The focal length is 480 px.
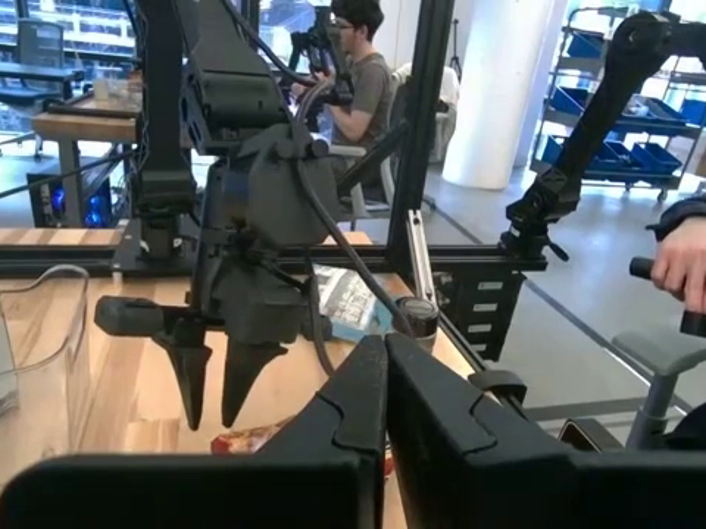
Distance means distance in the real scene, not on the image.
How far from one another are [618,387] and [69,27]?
4.135 m

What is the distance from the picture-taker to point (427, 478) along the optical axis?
0.237ft

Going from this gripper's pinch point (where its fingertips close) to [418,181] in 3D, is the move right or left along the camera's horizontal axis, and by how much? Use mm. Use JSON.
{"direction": "right", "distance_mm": 89}

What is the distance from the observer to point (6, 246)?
684mm

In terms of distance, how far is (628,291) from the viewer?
113.14 inches

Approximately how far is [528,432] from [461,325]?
795 mm

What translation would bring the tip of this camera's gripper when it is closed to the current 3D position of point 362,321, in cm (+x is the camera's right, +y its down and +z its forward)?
(0.3, 4.7, 46.0)

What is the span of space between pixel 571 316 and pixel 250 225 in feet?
8.360

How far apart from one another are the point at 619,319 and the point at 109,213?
107.77 inches

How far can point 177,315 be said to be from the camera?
13.57 inches

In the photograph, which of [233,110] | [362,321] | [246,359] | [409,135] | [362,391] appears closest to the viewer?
[362,391]

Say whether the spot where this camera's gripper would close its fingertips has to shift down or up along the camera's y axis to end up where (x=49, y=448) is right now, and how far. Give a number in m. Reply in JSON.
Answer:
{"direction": "down", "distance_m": 0.131}

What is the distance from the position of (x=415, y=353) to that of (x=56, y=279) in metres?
0.682

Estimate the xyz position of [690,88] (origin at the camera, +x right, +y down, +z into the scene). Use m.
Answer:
(3.132, -1.632, 4.436)

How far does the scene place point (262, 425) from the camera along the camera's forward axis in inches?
17.04

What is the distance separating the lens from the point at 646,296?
9.371ft

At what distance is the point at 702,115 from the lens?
14.575 ft

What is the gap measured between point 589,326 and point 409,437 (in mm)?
2655

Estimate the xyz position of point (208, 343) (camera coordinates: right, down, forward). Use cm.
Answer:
(-16.6, 9.0, 54.1)

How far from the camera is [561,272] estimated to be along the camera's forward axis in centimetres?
306.0

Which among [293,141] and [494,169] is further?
[494,169]

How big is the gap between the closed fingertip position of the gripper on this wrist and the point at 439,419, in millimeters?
43

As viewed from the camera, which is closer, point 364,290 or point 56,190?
point 364,290

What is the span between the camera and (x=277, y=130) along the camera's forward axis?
29.8 cm

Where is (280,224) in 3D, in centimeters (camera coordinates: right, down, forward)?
(-4.5, -2.5, 29.6)

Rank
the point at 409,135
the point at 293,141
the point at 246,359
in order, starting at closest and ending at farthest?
the point at 293,141
the point at 246,359
the point at 409,135

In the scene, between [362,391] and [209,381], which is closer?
[362,391]
